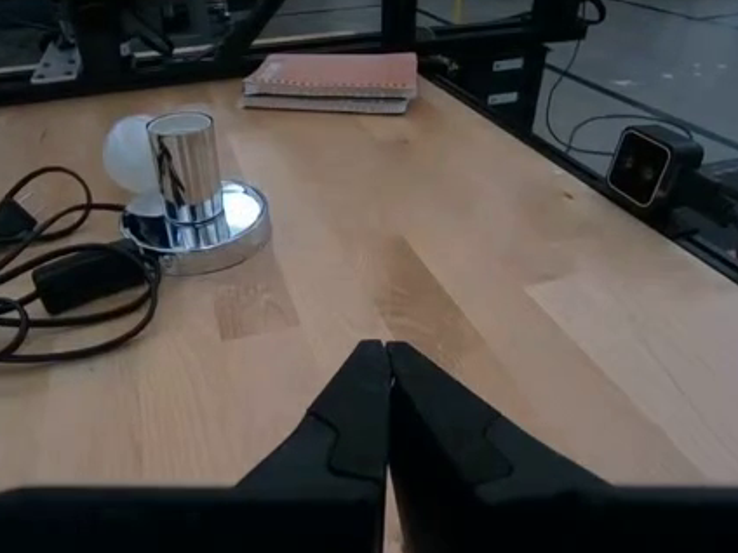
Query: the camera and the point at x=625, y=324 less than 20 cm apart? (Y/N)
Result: N
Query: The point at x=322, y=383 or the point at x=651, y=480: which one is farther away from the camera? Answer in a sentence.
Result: That's the point at x=322, y=383.
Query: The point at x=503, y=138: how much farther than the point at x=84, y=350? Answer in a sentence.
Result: Depth difference is 24.0 cm.
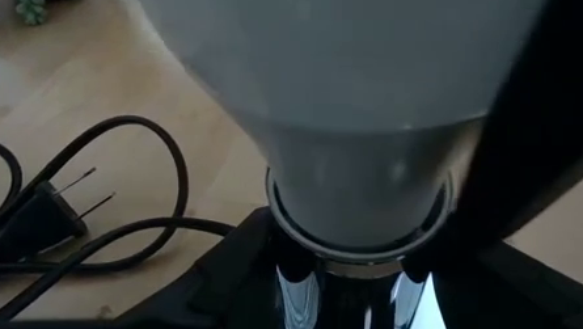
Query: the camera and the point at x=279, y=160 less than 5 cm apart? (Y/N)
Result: N
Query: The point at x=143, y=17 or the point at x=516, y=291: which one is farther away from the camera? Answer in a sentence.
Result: That's the point at x=143, y=17.
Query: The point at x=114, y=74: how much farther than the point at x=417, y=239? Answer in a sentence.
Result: Depth difference is 17.9 cm.
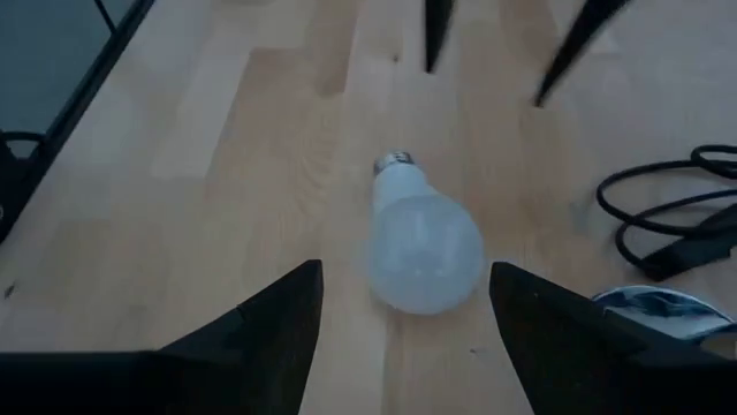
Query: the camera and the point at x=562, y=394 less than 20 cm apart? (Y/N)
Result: Y
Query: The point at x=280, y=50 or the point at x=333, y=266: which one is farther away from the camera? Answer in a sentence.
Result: That's the point at x=280, y=50.
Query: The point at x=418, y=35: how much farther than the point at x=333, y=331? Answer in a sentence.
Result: Depth difference is 12.4 cm.
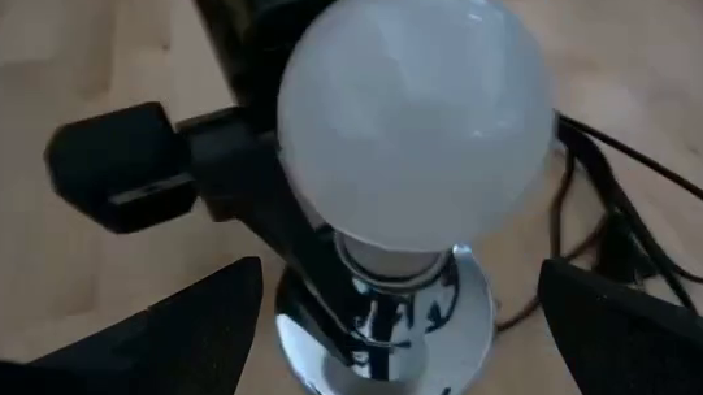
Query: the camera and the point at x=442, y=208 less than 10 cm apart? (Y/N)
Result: Y
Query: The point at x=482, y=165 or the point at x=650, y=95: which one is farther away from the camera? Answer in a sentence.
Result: That's the point at x=650, y=95.
